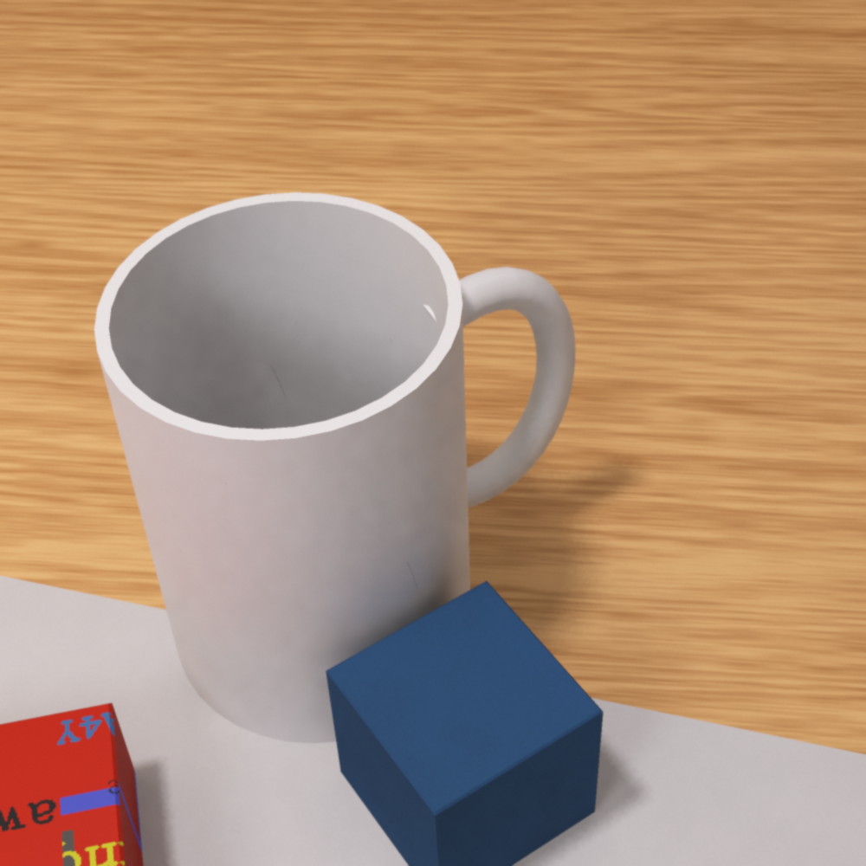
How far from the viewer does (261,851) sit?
362 mm

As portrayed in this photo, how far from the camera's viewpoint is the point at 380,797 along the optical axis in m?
0.35

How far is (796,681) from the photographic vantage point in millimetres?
389

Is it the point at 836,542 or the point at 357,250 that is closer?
the point at 357,250

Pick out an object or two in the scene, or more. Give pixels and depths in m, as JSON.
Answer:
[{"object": "block", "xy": [466, 736], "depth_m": 0.330}]

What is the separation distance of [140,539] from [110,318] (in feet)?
0.38

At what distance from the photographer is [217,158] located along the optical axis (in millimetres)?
550

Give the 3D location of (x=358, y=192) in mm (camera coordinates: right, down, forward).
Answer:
(-26, -84, 533)

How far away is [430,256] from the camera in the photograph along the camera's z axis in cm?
33.9

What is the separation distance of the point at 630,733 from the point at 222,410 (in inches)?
5.15

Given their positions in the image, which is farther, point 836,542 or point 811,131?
point 811,131

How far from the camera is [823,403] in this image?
1.497 feet

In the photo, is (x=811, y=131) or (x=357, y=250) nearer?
(x=357, y=250)

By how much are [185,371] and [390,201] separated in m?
0.17

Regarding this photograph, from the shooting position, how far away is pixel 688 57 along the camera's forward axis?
1.915ft

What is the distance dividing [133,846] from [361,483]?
0.10 meters

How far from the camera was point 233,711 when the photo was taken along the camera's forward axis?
1.250 feet

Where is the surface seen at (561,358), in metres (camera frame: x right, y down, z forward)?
(0.032, -0.019, 0.380)
